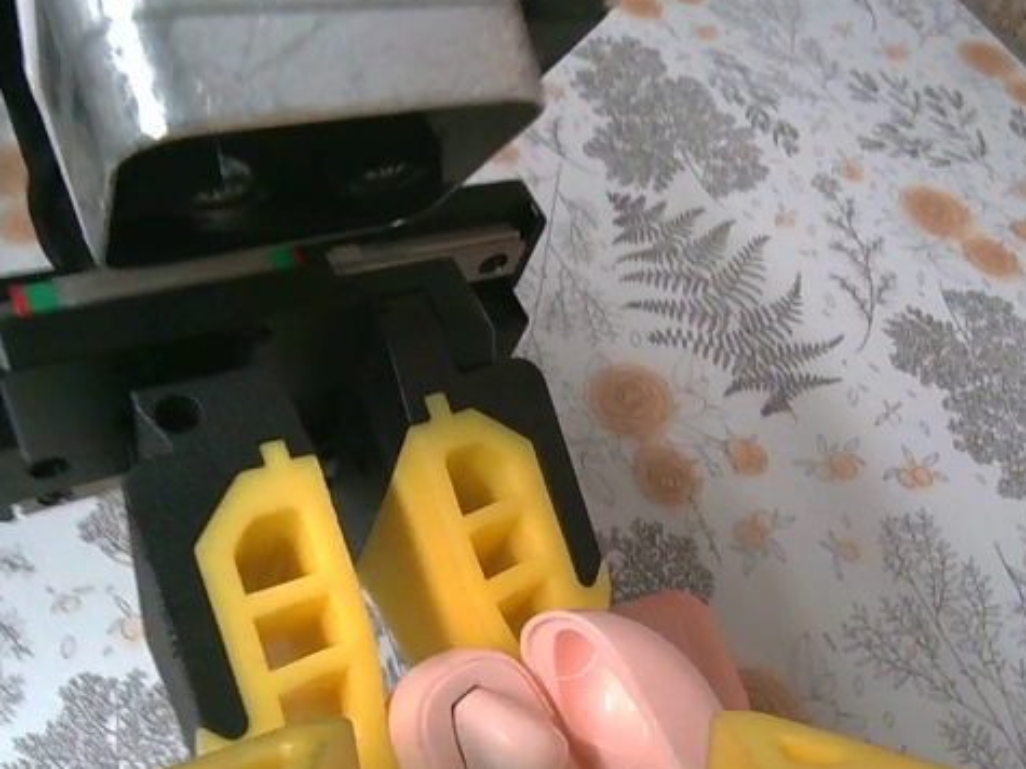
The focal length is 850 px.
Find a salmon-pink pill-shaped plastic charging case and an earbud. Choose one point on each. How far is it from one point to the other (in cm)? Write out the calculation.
Salmon-pink pill-shaped plastic charging case: pixel (554, 767), depth ≈ 11.0 cm
Earbud: pixel (510, 746), depth ≈ 10.8 cm
Gap in the image plane ≈ 0.7 cm
Depth gap = 11.0 − 10.8 = 0.2 cm
Distance = √(gap in the image plane² + depth gap²) = √(0.7² + 0.2²) = 0.7 cm
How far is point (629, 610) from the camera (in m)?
0.310
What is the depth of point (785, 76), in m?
0.539
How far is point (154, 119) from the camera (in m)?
0.065
